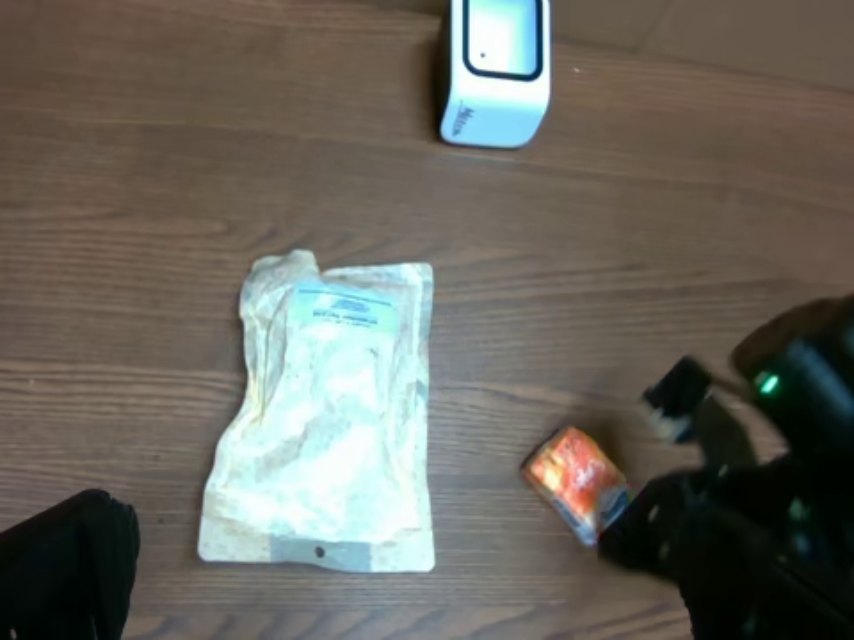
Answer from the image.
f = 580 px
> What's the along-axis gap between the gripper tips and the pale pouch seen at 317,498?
About 222 mm.
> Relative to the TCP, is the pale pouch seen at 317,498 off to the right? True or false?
false
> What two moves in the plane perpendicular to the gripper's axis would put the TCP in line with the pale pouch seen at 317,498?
Left: 55 mm and down: 203 mm.
